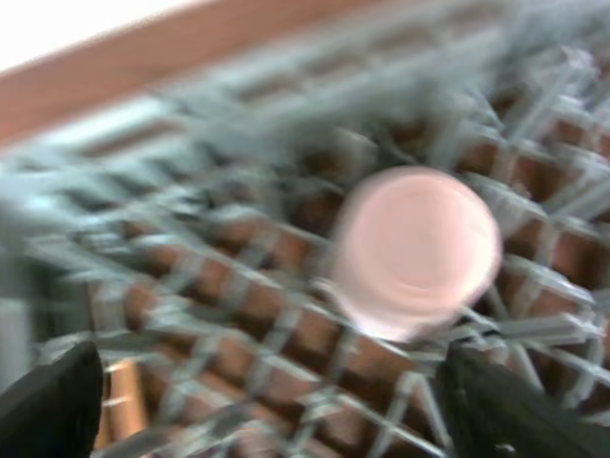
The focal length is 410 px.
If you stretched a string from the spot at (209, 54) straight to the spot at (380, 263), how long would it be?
The distance is about 25.7 cm.
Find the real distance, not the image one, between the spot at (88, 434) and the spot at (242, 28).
Somewhere around 32.8 cm.
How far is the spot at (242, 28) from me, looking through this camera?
Roughly 33.6 cm.
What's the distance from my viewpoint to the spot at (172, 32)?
Looks like 34.2 cm.
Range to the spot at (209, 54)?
Roughly 33.2 cm from the viewpoint.
